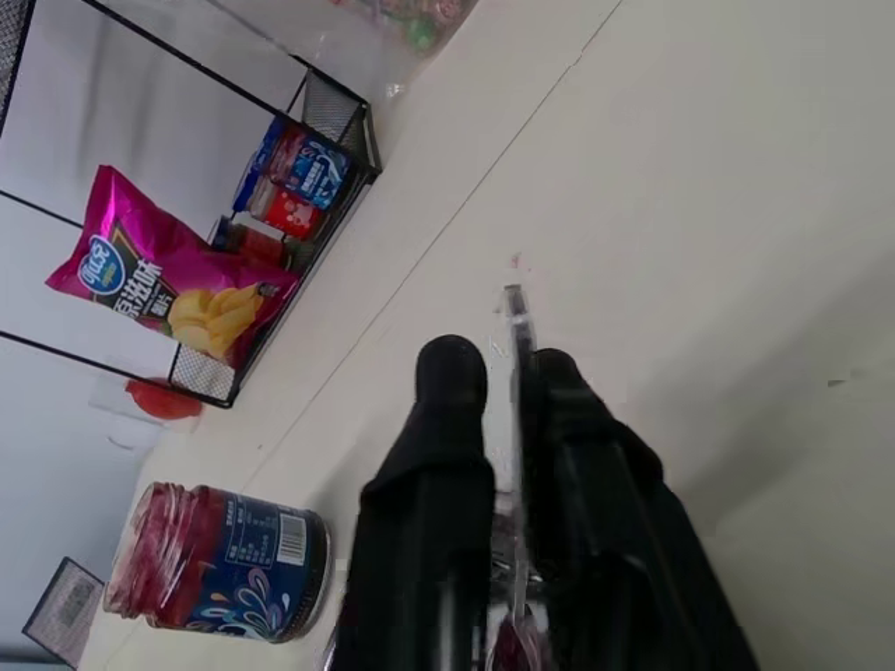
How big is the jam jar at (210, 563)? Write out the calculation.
Physical size ≈ 9.6 cm
Edge pixels: (122, 543), (324, 590)
Size in the image = √((324 - 122)² + (590 - 543)²) = 207 px
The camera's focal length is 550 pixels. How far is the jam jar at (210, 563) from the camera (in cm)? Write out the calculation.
Distance from the camera = focal length × physical size / size in the image = 550 × 9.6 / 207 = 25.5 cm
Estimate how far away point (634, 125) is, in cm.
20.7
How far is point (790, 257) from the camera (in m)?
0.133
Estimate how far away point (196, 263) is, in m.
0.524
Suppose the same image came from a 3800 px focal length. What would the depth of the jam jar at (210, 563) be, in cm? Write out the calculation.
Distance from the camera = focal length × physical size / size in the image = 3800 × 9.6 / 207 = 176.2 cm
